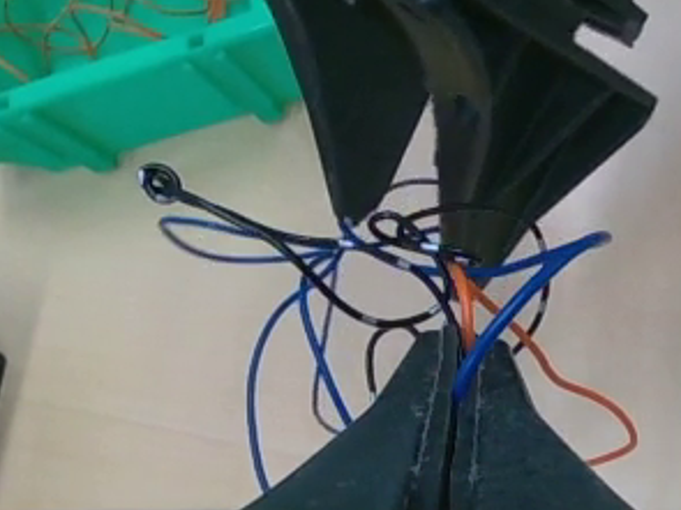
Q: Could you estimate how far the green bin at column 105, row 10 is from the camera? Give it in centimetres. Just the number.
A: 49.4
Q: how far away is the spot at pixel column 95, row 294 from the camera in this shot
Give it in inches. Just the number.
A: 18.0
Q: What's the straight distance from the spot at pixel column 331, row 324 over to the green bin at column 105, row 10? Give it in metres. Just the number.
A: 0.213
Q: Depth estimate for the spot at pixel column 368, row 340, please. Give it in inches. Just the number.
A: 15.9
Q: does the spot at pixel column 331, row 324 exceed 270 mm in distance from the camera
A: Yes.
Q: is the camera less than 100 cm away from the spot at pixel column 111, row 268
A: Yes.
